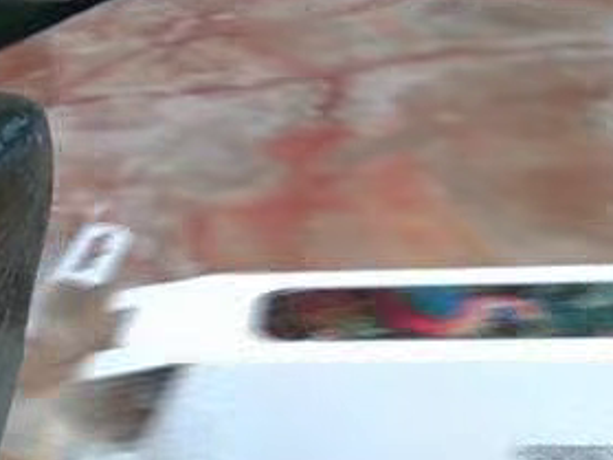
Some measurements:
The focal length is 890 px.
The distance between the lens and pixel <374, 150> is 516 mm.
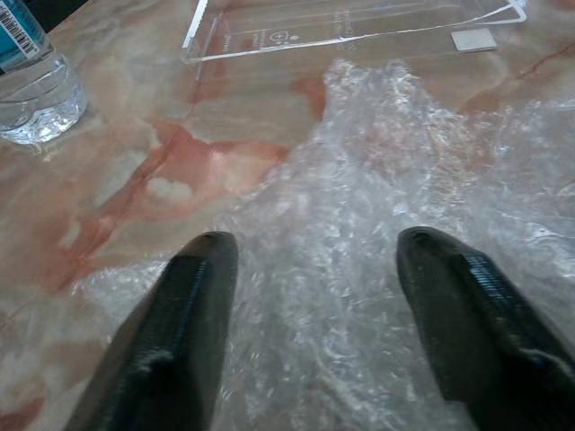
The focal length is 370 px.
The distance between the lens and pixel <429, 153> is 146 mm.
